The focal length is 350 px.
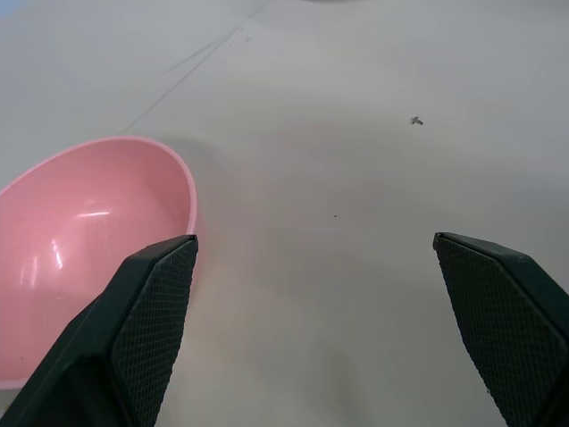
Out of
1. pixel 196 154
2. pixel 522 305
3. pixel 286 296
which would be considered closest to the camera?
pixel 522 305

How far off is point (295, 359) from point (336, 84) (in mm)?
199

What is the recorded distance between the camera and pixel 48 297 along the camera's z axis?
20.3cm

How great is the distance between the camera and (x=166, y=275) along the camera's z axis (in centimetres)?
7.8

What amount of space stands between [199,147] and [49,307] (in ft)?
0.450

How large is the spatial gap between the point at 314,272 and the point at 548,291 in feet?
0.424

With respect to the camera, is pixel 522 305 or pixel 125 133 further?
pixel 125 133

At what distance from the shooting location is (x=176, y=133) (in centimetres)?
26.9

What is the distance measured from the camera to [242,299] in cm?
18.8

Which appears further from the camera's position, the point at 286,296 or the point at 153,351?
the point at 286,296

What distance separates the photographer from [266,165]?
0.772ft

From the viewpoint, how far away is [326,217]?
20.7 centimetres

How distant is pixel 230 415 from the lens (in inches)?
6.18

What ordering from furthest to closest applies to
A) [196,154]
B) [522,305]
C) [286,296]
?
[196,154] → [286,296] → [522,305]

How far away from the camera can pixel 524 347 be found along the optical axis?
0.066 m

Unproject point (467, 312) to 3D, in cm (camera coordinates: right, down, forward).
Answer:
(4.5, 2.4, 8.6)

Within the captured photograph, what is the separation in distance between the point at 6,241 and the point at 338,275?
19.5 cm

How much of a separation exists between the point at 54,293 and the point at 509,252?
22.8 centimetres

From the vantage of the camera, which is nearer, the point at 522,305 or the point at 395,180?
the point at 522,305

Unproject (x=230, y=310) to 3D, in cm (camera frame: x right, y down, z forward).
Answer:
(-2.9, 5.1, 18.5)

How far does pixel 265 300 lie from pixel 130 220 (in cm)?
10.2

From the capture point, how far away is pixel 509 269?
2.80 inches

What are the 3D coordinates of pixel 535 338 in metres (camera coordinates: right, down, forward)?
(0.046, 0.023, 0.063)
